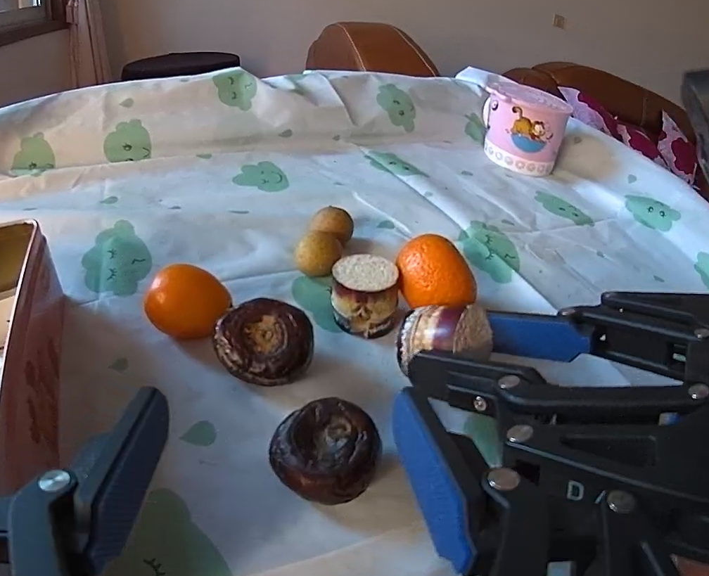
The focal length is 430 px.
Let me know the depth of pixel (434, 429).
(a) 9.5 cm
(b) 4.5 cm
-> (a) 9.5 cm
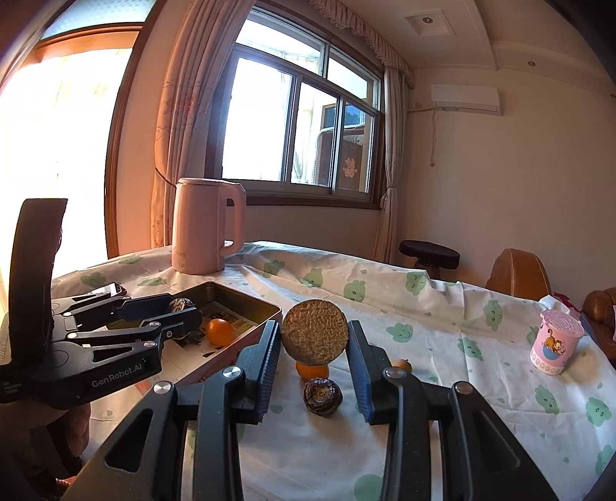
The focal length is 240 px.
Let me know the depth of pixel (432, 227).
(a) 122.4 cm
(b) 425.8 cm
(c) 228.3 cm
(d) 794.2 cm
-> (c) 228.3 cm
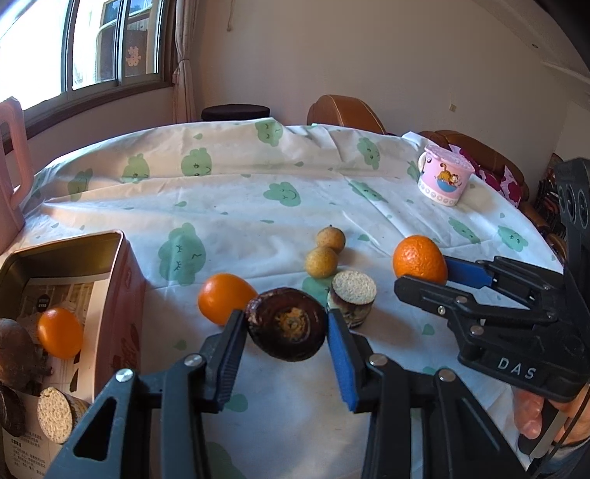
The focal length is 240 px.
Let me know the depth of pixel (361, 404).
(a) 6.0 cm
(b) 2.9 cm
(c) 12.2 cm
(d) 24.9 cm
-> (a) 6.0 cm
